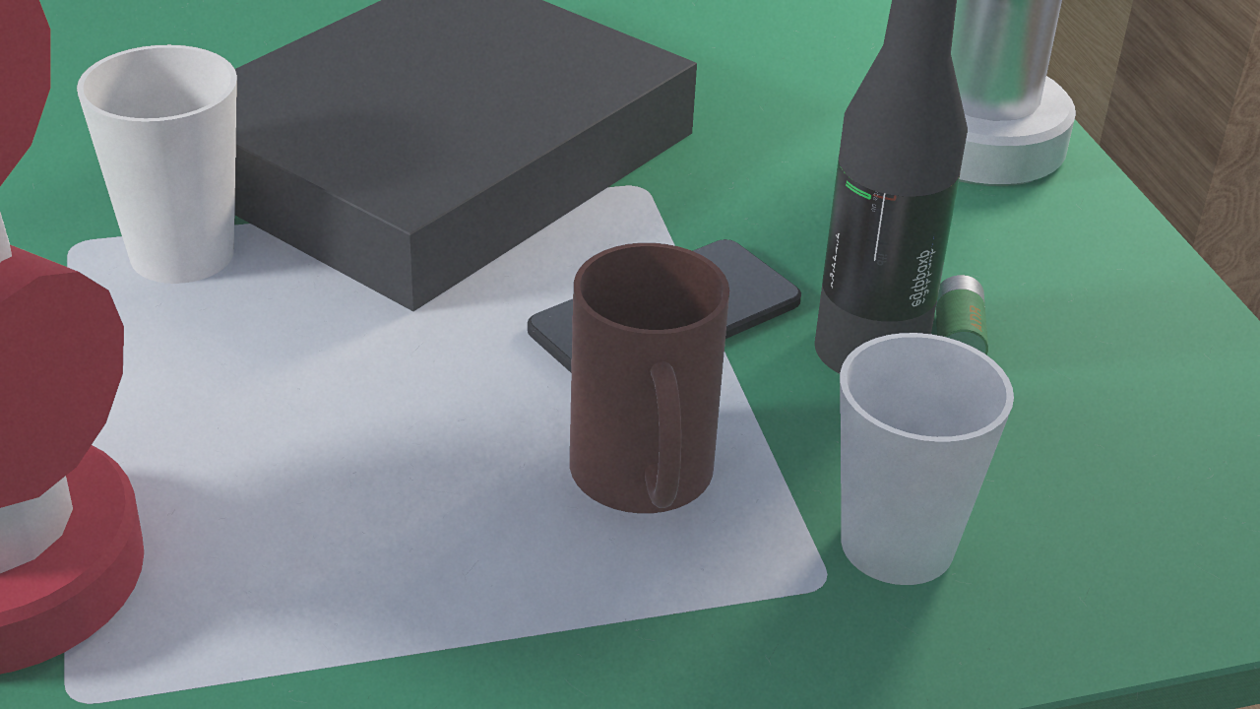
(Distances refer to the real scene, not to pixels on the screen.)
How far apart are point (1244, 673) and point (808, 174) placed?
0.425 m

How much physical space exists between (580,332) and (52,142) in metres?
0.450

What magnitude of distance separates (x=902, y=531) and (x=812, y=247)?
0.276 metres

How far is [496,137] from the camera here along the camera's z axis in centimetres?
99.2

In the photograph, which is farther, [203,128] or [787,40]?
[787,40]

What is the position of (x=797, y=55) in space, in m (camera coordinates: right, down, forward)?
(0.114, -0.203, 1.191)

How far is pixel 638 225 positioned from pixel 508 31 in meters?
0.169

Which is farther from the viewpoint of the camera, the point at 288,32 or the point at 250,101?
the point at 288,32

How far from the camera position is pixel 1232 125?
1825 mm

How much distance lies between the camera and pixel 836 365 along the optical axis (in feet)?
3.000

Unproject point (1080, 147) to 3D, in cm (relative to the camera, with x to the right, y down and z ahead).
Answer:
(28.5, -13.1, 110.9)

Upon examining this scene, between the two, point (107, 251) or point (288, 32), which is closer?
point (107, 251)

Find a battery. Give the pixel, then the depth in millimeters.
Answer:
(963, 312), 919 millimeters

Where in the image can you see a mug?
[646,375]

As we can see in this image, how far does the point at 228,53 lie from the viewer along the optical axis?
1.162m

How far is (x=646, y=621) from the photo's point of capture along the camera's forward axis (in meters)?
0.771

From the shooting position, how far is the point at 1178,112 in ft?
6.258

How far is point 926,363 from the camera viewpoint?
2.594 ft

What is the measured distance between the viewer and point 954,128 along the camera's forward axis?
0.831 meters
